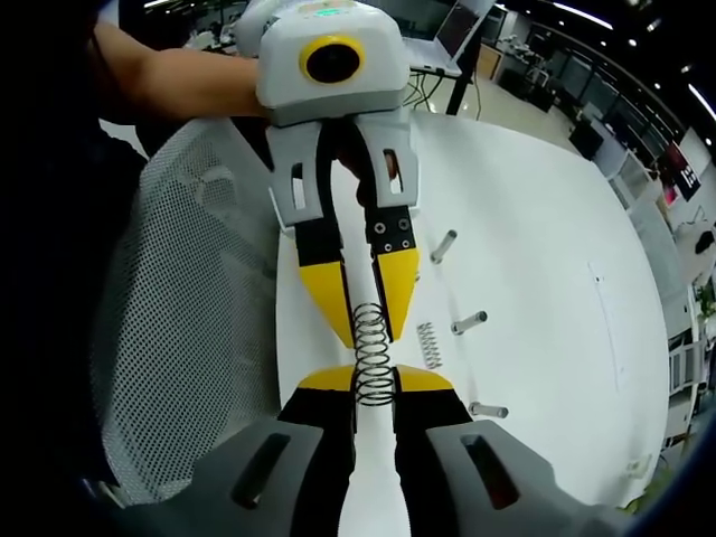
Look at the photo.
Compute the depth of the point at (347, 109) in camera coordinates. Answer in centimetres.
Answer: 10.0
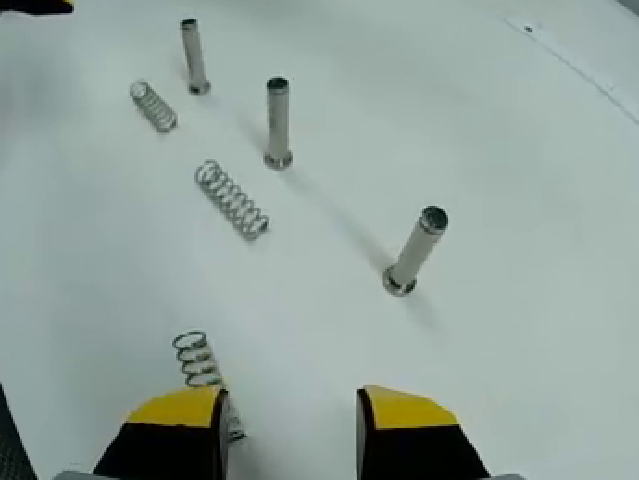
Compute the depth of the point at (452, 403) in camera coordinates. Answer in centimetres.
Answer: 16.5
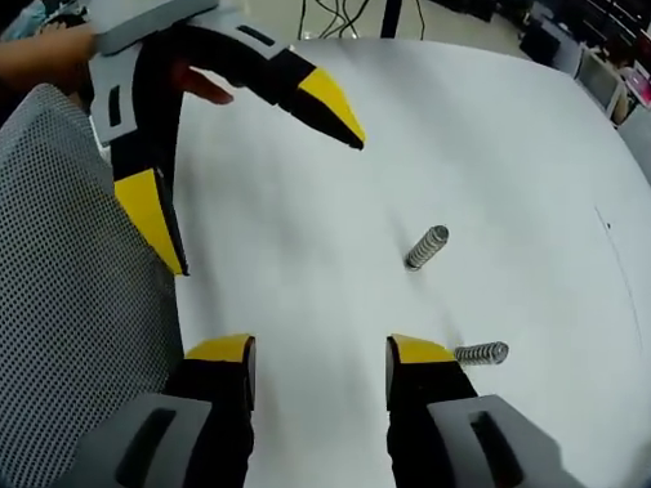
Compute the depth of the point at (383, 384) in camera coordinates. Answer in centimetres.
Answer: 17.9
